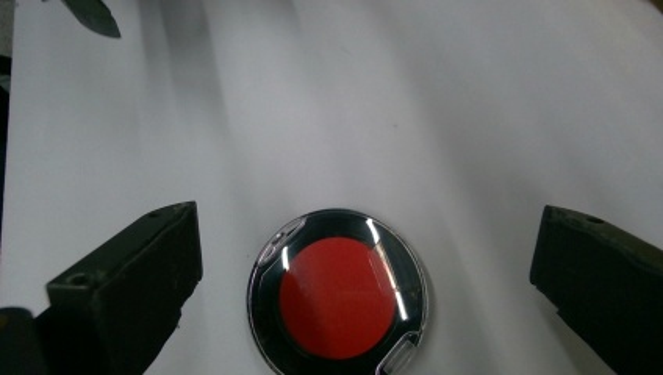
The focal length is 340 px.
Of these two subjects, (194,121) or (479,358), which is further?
(194,121)

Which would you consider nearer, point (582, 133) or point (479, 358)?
point (479, 358)

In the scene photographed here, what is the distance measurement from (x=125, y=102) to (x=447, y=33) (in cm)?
16.3

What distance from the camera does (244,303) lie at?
0.416 ft

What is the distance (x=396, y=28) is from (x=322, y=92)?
5.3cm

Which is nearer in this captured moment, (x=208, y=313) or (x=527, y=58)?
(x=208, y=313)

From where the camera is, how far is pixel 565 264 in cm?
7.8

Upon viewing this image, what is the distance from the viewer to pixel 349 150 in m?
0.148

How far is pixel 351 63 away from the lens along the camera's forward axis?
166 mm

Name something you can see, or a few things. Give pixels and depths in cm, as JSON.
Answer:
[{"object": "compact", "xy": [340, 296], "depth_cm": 11.8}]

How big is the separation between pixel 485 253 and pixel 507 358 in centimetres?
3.5

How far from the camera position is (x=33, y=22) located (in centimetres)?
19.2

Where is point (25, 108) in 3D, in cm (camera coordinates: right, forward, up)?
(-15.3, 17.0, 4.0)

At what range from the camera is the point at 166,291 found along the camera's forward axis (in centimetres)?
7.1

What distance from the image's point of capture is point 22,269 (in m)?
0.139

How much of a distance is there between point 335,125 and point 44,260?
0.134 m

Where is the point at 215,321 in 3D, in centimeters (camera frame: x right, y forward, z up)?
(-4.3, 12.5, -5.0)

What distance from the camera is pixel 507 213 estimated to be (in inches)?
5.20
